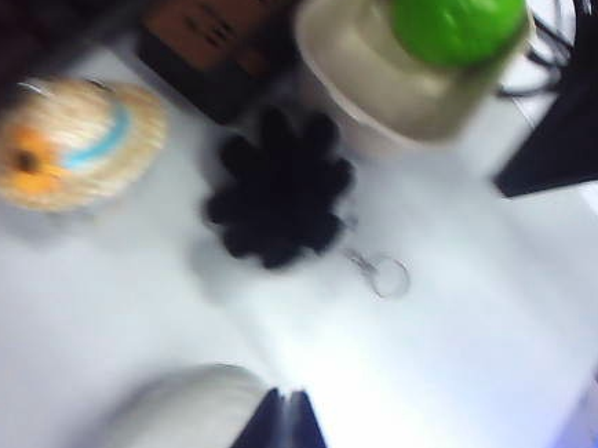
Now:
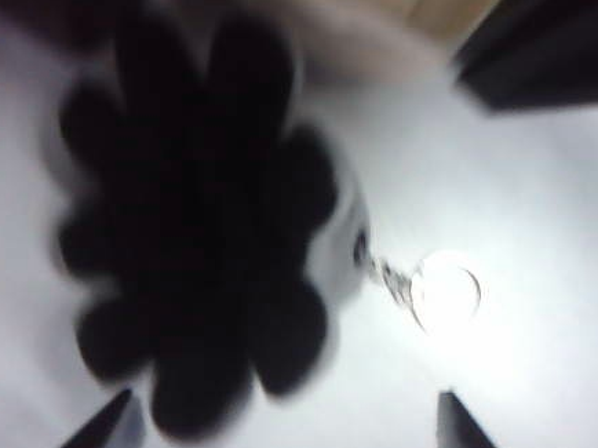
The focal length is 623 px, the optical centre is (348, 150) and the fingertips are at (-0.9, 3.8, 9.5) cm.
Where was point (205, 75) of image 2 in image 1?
[301, 136]
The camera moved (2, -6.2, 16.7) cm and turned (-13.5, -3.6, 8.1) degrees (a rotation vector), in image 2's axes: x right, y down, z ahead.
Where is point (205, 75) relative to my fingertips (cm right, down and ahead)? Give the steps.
Match in image 1: (301, 136)
Lens distortion: small
Without the rotation = (301, 136) rotated by (13.5, 3.6, -8.1) degrees = (327, -9)
Disparity in x = 327 - 205 = 122 px
Pixels from centre = 327 - 348 = -21 px
Depth = (focal length * move right - pixels from centre * move ahead) / disparity = (623 * 2 - (-21) * 16.7) / 122 = (1246 - (-350.7)) / 122 = 1596.7 / 122 = 13.1 cm
Right of the camera = (x - centre x) * depth / focal length = (205 - 348) * 13.1 / 623 = -3.0 cm
Down from the camera = (y - centre y) * depth / focal length = (75 - 150) * 13.1 / 623 = -1.6 cm
From the fingertips = (right, down, depth) - fingertips = (-3.0, -1.6, 13.1) - (-0.9, 3.8, 9.5) = (-2.1, -5.4, 3.6) cm
Would the fingertips close on that exact spot? no
